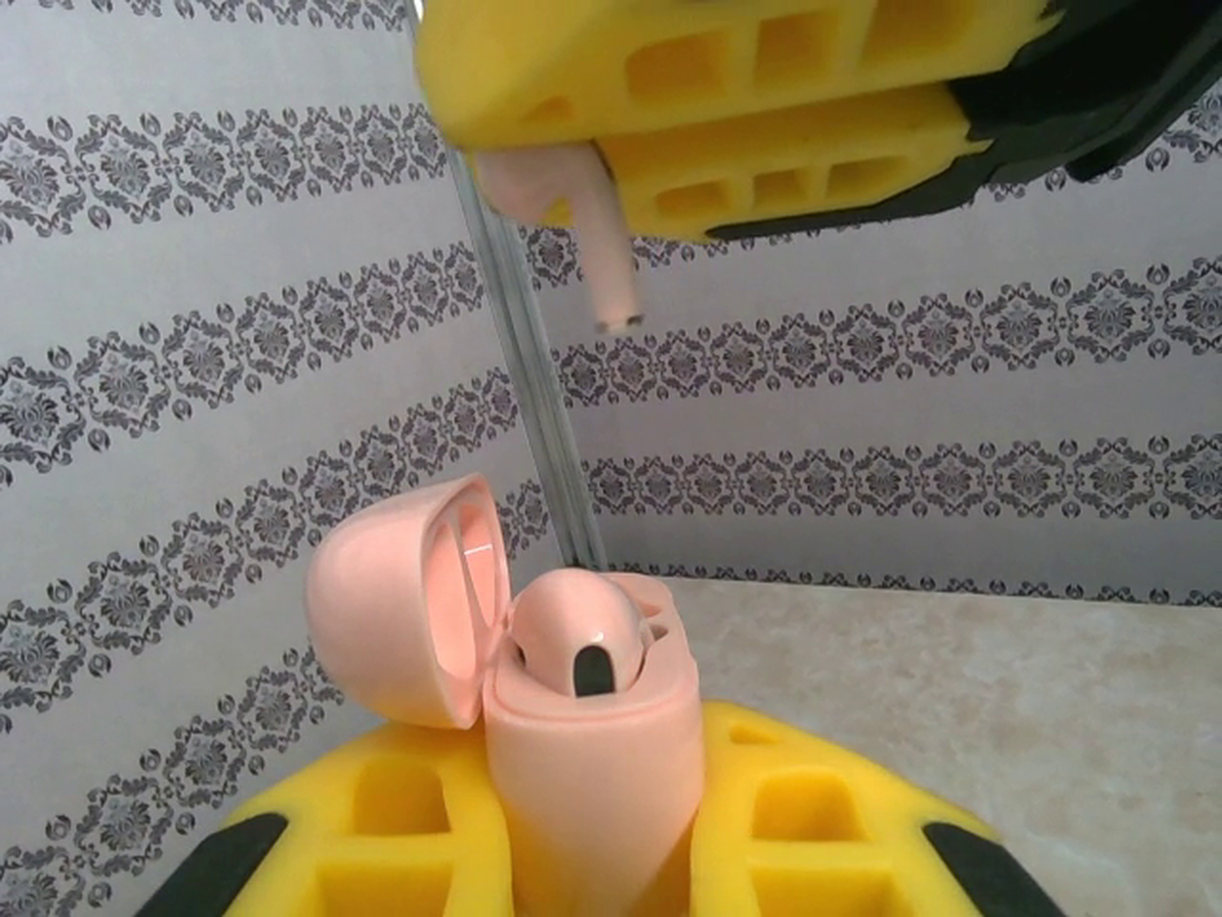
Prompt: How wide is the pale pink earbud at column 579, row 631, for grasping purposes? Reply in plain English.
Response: It measures about 0.014 m.

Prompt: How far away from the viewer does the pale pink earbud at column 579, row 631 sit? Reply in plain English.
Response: Looks like 0.066 m.

